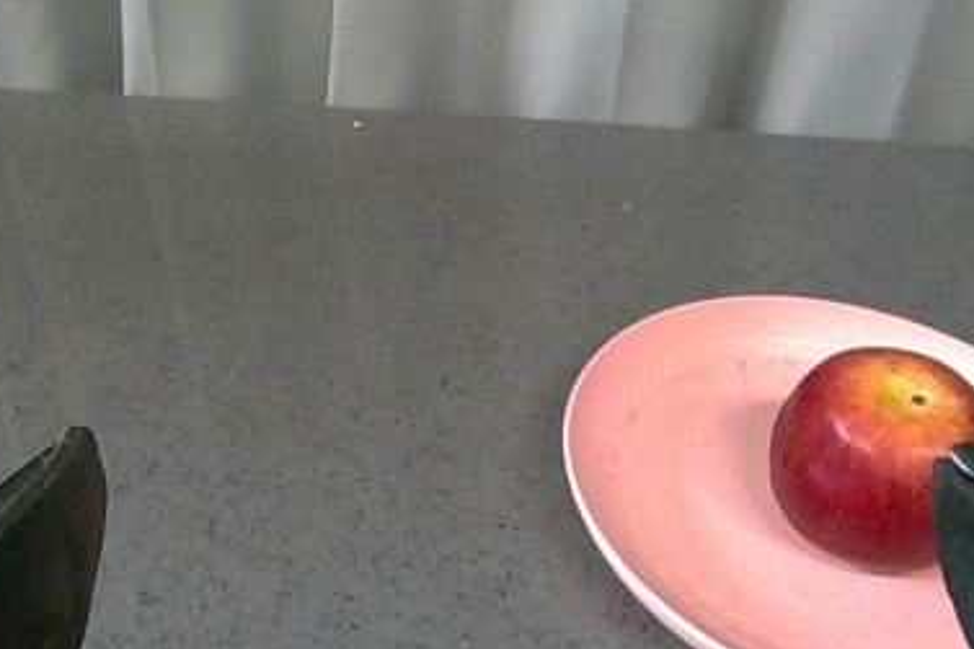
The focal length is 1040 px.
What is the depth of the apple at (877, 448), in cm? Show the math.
Real size ≈ 8.1 cm
Edge pixels: (820, 547), (930, 357)
Size in pixels = √((930 − 820)² + (547 − 357)²) = 220 px
Distance = focal length × real size / size in pixels = 1040 × 8.1 / 220 = 38.3 cm
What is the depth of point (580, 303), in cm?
53.9
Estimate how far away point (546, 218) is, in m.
0.618
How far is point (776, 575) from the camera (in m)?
0.382
